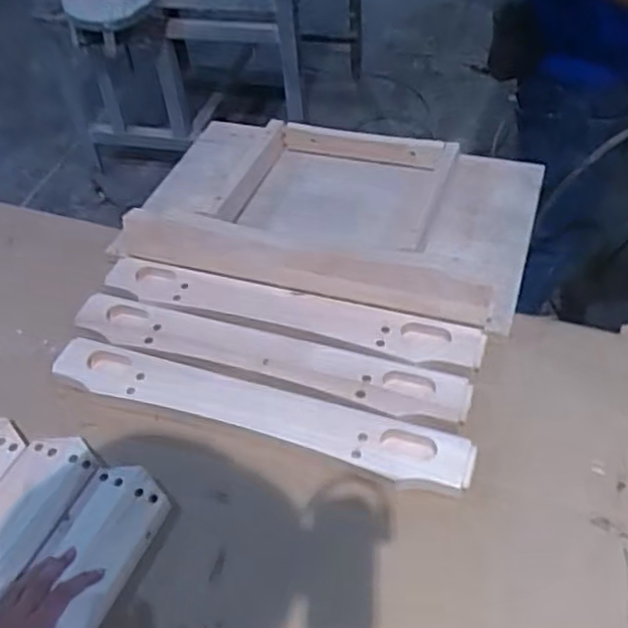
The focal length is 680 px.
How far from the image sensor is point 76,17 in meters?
2.18

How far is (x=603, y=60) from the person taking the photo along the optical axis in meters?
1.27

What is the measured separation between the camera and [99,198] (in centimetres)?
276.7

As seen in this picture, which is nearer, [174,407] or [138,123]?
[174,407]

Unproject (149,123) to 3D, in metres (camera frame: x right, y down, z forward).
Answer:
(-0.661, -0.765, 2.707)

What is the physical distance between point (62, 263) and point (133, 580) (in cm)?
58.5

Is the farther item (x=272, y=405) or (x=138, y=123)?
(x=138, y=123)

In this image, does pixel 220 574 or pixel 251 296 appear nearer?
pixel 220 574

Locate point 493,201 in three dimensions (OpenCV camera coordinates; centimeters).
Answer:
(26.1, -16.4, 99.0)

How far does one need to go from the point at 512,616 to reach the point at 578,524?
0.382 feet

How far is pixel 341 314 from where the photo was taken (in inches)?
33.44

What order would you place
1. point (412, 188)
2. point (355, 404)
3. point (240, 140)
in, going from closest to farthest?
point (355, 404)
point (412, 188)
point (240, 140)

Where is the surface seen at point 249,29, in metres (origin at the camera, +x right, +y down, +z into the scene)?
(-0.222, -0.976, 2.313)

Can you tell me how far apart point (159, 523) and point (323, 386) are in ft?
0.75

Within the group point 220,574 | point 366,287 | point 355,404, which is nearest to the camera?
point 220,574

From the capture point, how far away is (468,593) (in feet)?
2.08

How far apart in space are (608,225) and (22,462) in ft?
3.97

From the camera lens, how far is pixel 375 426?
28.63 inches

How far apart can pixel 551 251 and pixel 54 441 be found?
44.85 inches

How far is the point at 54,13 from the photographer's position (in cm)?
232.9

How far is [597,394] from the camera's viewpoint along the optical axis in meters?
0.75

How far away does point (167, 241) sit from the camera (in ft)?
3.02

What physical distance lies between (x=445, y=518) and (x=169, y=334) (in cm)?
39.7
